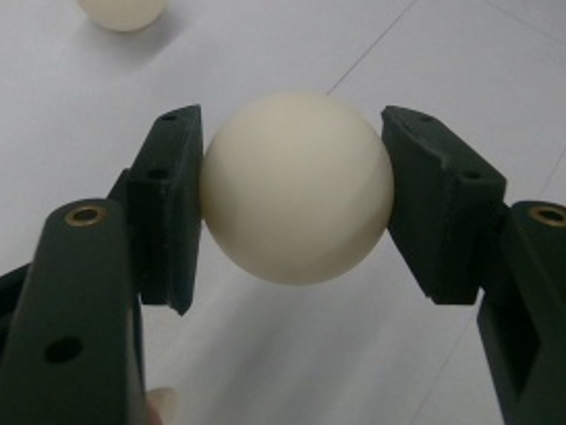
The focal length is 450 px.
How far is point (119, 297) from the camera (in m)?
0.060
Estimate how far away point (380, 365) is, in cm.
14.4
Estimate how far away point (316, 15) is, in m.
0.214
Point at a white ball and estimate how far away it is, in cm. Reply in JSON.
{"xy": [283, 239], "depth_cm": 9.0}
